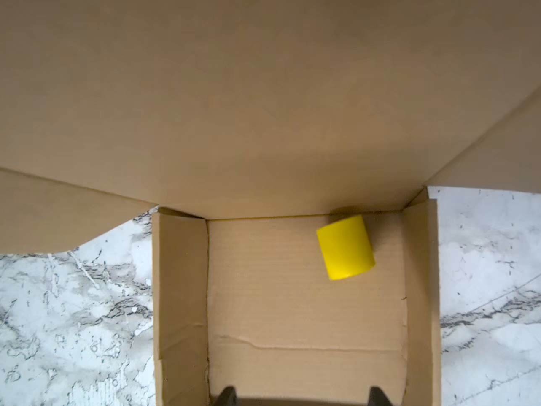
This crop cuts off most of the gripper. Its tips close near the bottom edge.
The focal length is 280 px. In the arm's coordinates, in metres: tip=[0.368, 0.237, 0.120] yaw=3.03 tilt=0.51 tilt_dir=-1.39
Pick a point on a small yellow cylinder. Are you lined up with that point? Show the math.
Small yellow cylinder: at (345, 253)
Spot straight below the gripper: (325, 322)
Error right in the image: about 0.014 m
Error up in the image: about 0.046 m
Image right, in the arm's axes = (cos(yaw), sin(yaw)) = (cos(3.03), sin(3.03)) = (-0.994, 0.111)
Image up, in the arm's axes = (-sin(yaw), cos(yaw)) = (-0.111, -0.994)
Move = error right * image right + error up * image up = 0.014 * (-0.994, 0.111) + 0.046 * (-0.111, -0.994) = (-0.019, -0.044) m
New position = tip + move = (0.368, 0.237) + (-0.019, -0.044) = (0.349, 0.193) m
Distance to move = sqrt((-0.019)^2 + (-0.044)^2) = 0.048 m
Lined up (within 0.02 m)? 0.048 >= 0.02, so no
